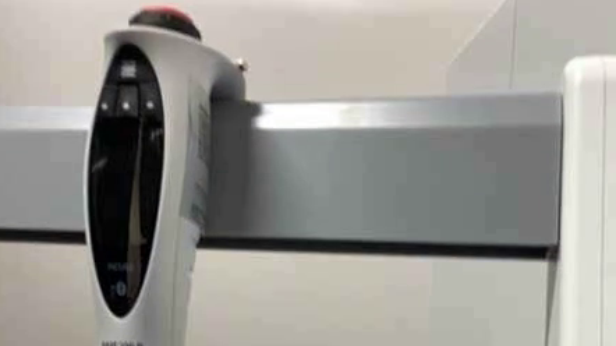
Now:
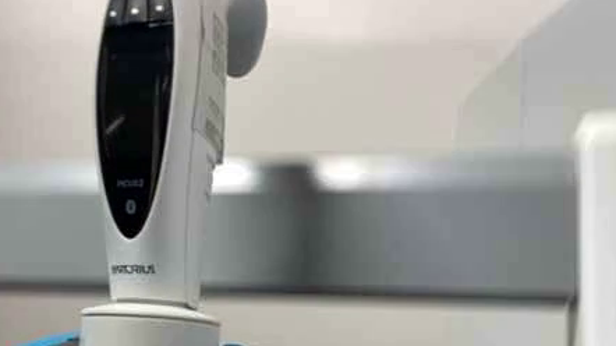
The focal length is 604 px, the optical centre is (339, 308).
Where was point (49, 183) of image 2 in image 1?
[7, 120]
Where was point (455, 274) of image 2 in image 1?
[431, 221]
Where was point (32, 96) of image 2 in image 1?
[15, 55]
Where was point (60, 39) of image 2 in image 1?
out of view
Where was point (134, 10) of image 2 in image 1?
moved
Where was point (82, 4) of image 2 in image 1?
out of view
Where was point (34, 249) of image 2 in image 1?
out of view
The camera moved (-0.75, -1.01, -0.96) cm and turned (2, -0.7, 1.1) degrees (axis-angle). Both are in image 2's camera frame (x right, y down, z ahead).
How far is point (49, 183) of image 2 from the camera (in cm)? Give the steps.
Match in image 1: (7, 120)
Lens distortion: too large to triangulate
Estimated depth ≈ 24.0 cm
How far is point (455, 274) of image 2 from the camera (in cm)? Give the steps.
Match in image 1: (431, 221)
Lens distortion: small
Without the rotation = (431, 221) rotated by (-2, 0.7, -1.1) degrees = (437, 240)
Parallax in y = 240 - 274 = -34 px
Pixels from centre = 240 - 308 = -68 px
Depth = (focal length × move down - pixels from centre × move ahead) / parallax = (604 × (-1.01) - (-68) × (-0.96)) / (-34) = (-610.04 - 65.28) / (-34) = -675.32 / (-34) = 19.9 cm
